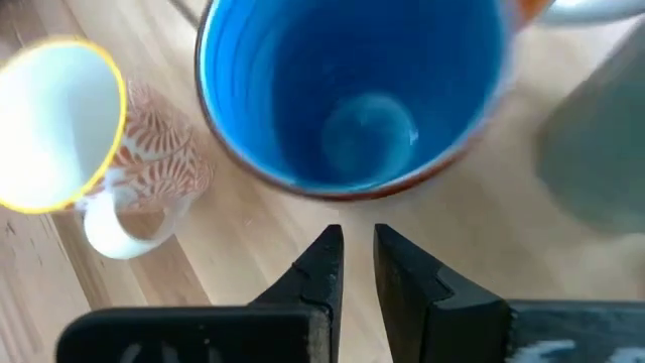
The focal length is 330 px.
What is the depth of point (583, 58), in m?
0.176
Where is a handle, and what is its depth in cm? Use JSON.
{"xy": [117, 245], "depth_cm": 15.6}
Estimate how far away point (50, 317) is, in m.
0.258
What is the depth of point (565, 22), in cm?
14.8
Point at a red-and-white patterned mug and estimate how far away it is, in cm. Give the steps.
Position in the image: (146, 161)
Edges: (38, 213), (138, 81)
Apparent span = √((138 - 38)² + (213 - 81)²) = 166 px
True span ≈ 7.7 cm
Depth = focal length × true span / apparent span = 330 × 7.7 / 166 = 15.3 cm
